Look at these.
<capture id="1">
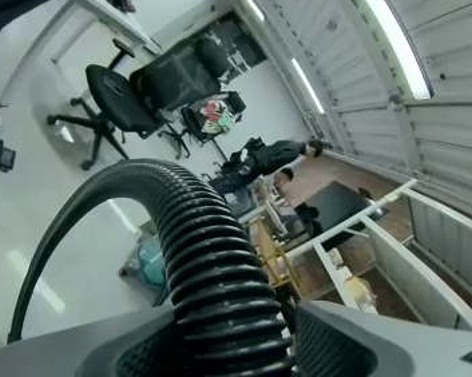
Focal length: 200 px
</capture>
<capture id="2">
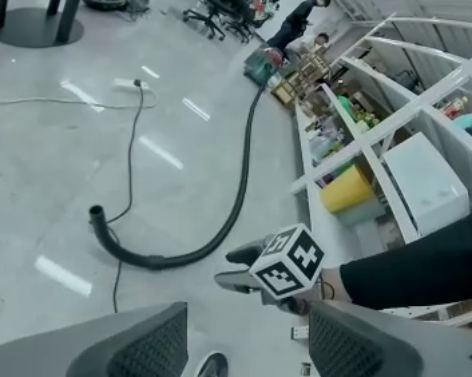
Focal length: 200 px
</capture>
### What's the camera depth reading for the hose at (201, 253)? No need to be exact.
0.7 m

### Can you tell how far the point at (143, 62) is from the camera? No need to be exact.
1.2 m

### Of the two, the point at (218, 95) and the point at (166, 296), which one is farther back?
the point at (218, 95)

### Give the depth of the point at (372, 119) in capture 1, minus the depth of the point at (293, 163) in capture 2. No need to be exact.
1.2 m

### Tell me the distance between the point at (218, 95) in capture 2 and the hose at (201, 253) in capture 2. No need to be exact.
1.3 m

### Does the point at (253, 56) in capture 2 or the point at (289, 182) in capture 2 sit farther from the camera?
the point at (253, 56) in capture 2

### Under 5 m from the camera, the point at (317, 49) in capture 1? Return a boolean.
true

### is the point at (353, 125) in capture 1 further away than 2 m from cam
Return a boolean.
true

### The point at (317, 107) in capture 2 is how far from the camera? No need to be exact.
2.6 m

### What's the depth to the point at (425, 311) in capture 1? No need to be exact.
0.9 m

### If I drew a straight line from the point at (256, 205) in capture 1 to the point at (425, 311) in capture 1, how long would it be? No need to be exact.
2.4 m

